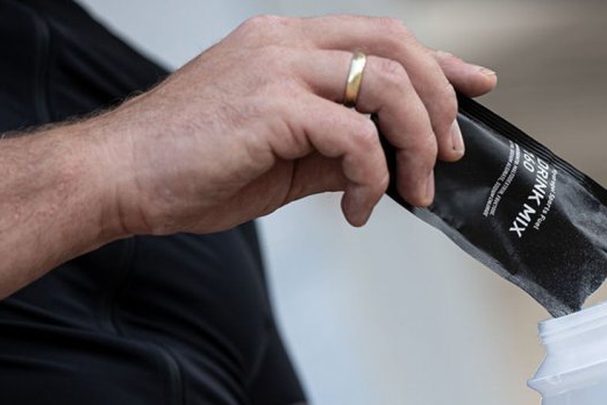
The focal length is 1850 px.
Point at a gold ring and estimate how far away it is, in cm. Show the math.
Position in the image: (355, 78)
Opposite edges: (349, 106), (359, 52)
Span in the image = √((359 − 349)² + (106 − 52)²) = 55 px
Real span ≈ 2.3 cm
Depth = focal length × real span ÷ span in the image = 1850 × 2.3 ÷ 55 = 77.4 cm
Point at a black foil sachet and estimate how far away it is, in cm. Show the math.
Position in the image: (525, 212)
Opposite edges: (385, 144), (606, 277)
Span in the image = √((606 − 385)² + (277 − 144)²) = 258 px
Real span ≈ 10.9 cm
Depth = focal length × real span ÷ span in the image = 1850 × 10.9 ÷ 258 = 78.2 cm
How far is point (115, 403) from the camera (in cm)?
89.1
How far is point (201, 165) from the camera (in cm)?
75.3
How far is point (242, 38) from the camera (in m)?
0.769
